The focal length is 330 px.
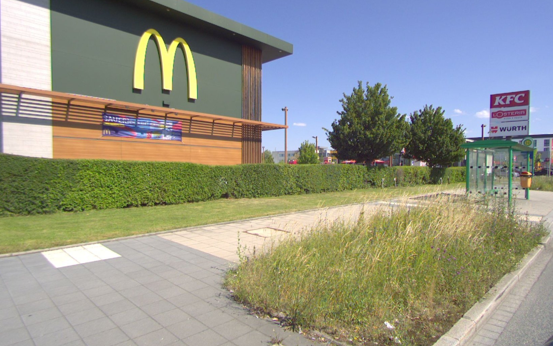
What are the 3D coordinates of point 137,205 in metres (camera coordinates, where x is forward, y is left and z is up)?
(10.72, 4.42, -1.00)

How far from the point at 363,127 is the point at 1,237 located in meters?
17.4

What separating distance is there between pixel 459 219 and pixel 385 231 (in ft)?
4.08

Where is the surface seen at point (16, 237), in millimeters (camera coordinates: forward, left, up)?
(6172, 4722, -1137)

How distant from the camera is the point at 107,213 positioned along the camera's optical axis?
9.34 meters

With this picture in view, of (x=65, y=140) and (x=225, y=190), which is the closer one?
(x=225, y=190)

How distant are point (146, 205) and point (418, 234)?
8.43 m

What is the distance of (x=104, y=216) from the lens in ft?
29.0

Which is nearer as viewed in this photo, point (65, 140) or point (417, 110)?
point (65, 140)

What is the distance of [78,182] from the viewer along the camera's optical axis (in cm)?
962

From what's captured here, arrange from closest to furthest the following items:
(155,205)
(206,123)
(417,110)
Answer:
1. (155,205)
2. (206,123)
3. (417,110)

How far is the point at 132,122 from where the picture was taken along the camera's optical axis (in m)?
16.4

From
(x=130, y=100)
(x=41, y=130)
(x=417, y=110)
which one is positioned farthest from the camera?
(x=417, y=110)

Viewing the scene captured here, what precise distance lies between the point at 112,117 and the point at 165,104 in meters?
2.75

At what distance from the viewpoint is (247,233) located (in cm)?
714

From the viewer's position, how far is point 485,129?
1355 inches

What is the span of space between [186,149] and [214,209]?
8919 millimetres

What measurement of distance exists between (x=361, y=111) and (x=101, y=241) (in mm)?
17409

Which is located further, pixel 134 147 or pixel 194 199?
pixel 134 147

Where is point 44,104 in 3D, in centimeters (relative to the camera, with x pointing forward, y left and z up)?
(1403, 951, 269)

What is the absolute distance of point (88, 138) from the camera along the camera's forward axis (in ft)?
49.6

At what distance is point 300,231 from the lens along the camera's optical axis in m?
7.33

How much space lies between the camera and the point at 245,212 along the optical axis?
9.73m
